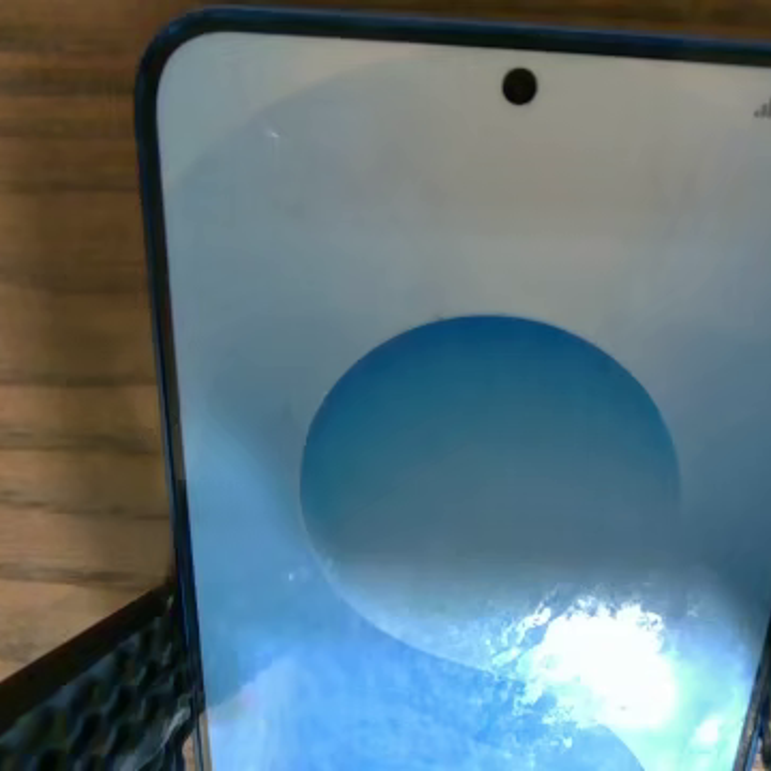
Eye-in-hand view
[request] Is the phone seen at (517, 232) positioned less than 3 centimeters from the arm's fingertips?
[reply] No
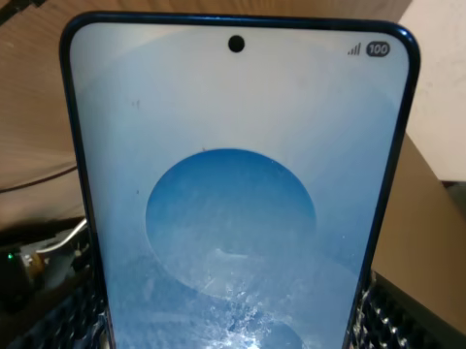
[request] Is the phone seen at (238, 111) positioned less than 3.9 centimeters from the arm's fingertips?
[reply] No
